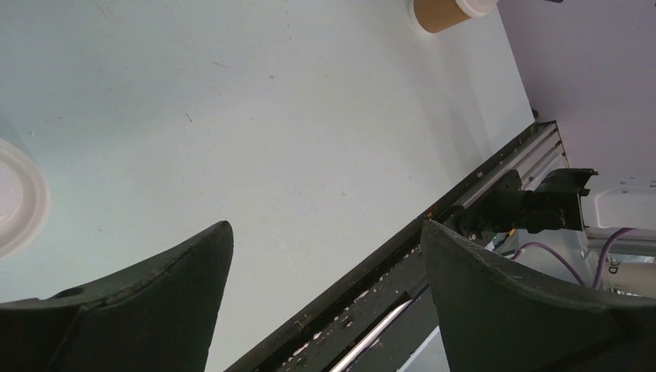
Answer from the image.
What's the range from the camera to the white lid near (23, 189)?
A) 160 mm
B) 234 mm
B)
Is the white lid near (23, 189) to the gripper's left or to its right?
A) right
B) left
B)
